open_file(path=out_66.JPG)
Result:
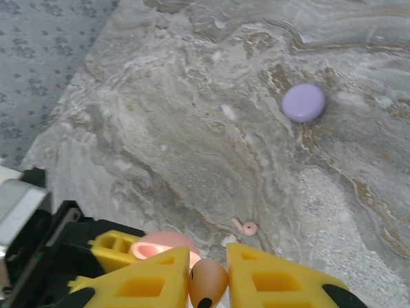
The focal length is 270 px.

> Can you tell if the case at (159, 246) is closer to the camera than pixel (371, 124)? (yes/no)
Yes.
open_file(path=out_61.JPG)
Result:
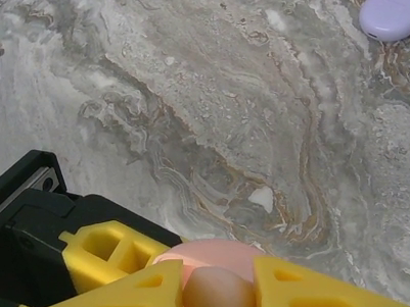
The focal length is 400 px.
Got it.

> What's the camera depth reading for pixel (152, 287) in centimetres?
7.9 centimetres.
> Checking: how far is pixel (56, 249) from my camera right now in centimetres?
12.4 centimetres.
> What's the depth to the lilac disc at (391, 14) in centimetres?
32.0 centimetres.
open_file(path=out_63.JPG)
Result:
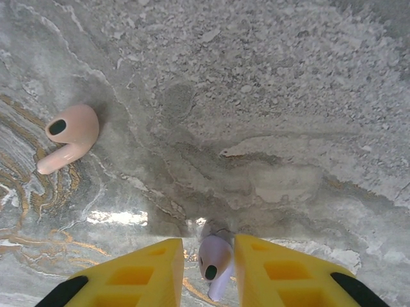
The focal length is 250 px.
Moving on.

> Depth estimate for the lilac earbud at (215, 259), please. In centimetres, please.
9.1 centimetres.
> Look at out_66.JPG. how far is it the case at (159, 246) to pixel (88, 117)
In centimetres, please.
43.8 centimetres.
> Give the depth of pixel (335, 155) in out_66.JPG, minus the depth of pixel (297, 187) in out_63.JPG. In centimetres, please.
20.3 centimetres.
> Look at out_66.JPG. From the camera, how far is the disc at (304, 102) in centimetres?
31.9 centimetres.
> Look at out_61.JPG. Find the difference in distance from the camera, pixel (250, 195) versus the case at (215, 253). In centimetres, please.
21.2 centimetres.
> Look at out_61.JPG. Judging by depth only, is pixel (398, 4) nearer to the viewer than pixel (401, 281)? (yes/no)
No.
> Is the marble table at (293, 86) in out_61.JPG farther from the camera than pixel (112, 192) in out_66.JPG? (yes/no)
No.
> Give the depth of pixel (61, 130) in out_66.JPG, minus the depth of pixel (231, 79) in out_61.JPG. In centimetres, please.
19.2 centimetres.
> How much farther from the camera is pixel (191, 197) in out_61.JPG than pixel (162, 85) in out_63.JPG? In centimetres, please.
25.7 centimetres.
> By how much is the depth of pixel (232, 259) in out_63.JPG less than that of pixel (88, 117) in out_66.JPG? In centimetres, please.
44.1 centimetres.
